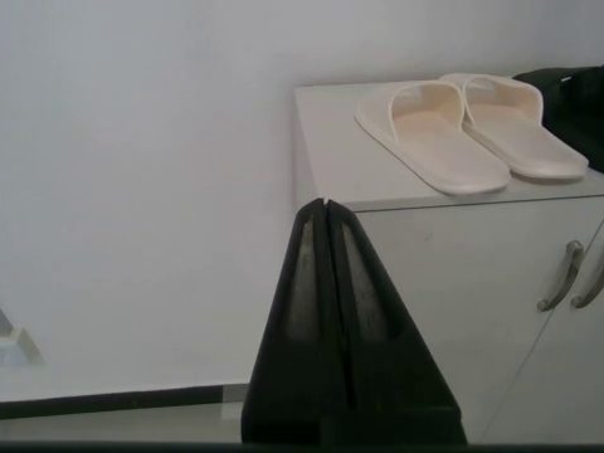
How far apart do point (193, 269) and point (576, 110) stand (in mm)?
528

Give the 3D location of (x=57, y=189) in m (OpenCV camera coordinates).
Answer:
(-0.326, -0.050, 0.534)

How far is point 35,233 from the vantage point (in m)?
0.569

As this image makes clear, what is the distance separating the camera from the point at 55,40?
437 mm

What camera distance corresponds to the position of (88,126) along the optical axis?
493 mm

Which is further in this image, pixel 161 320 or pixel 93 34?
pixel 161 320

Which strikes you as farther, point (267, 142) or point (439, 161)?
point (267, 142)

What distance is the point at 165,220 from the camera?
584mm

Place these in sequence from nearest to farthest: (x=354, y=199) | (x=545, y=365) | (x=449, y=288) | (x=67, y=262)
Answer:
(x=354, y=199) → (x=449, y=288) → (x=545, y=365) → (x=67, y=262)

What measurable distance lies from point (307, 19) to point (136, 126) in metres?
0.241

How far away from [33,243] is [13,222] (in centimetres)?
4.1

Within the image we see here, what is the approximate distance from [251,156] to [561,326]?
403 mm

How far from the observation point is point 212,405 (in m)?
0.846

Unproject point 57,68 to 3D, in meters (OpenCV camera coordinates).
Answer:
(-0.276, -0.178, 0.452)

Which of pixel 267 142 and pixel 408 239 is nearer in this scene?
pixel 408 239

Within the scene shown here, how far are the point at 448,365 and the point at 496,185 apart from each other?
0.754 ft

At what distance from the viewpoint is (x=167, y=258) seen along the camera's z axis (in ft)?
2.044

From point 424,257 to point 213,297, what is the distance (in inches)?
17.34

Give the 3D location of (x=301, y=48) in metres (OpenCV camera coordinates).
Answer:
(-0.001, -0.207, 0.476)

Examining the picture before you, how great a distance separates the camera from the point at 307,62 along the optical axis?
0.486m

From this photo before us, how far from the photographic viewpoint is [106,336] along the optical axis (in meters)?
0.706

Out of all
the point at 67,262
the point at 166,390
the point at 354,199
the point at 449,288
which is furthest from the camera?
the point at 166,390

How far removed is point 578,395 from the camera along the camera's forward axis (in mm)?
518
